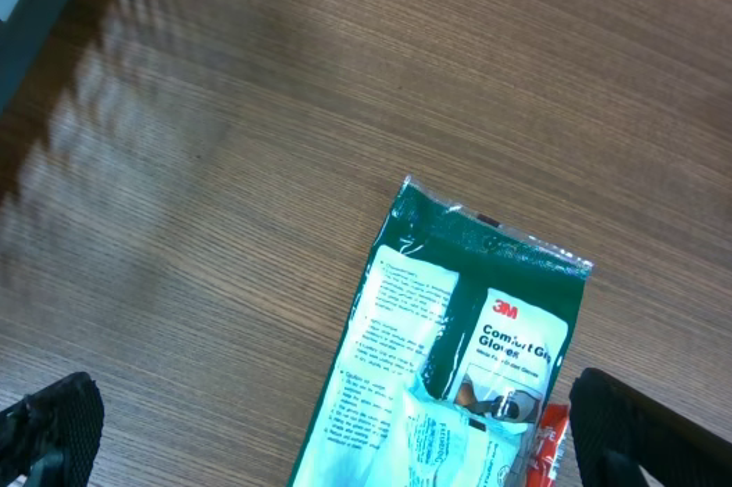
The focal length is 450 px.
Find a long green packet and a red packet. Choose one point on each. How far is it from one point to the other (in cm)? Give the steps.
Long green packet: at (461, 322), depth ≈ 26.7 cm
Red packet: at (547, 453), depth ≈ 24.7 cm
Difference in the image plane ≈ 8.1 cm
Depth difference = 26.7 − 24.7 = 2.0 cm
Total distance = √(difference in the image plane² + depth difference²) = √(8.1² + 2.0²) = 8.3 cm
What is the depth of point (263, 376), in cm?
26.6
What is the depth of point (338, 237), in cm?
28.4
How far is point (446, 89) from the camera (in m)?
0.31
